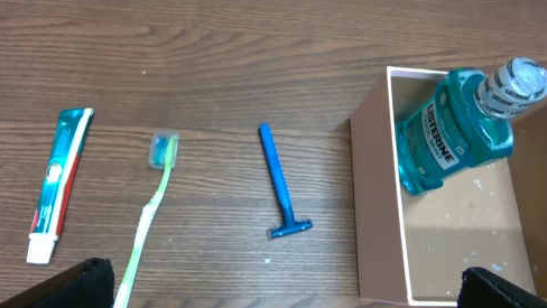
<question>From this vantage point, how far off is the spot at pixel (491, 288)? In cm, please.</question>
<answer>8.0 cm.</answer>
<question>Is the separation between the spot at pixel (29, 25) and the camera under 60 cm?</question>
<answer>Yes.</answer>
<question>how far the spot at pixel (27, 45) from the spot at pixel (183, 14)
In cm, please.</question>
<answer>16.3 cm.</answer>
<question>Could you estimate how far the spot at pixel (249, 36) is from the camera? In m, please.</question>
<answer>0.414 m.</answer>
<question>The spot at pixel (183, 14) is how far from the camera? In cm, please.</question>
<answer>41.5 cm.</answer>
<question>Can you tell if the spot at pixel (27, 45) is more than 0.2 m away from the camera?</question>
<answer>Yes.</answer>
